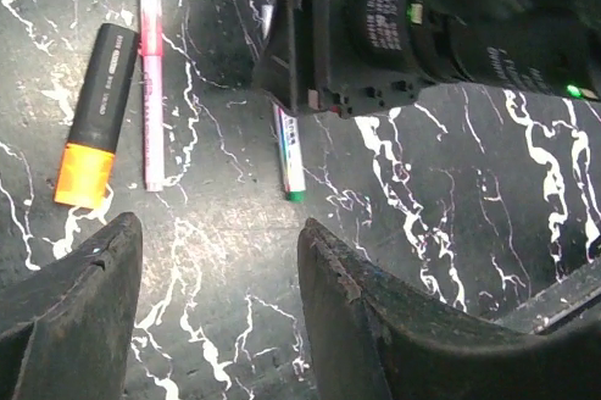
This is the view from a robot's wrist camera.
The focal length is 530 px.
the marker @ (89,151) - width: 2.7 cm.
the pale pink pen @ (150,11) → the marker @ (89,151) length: 9.1 cm.
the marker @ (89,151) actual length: 10.6 cm.
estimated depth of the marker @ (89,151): 29.4 cm.
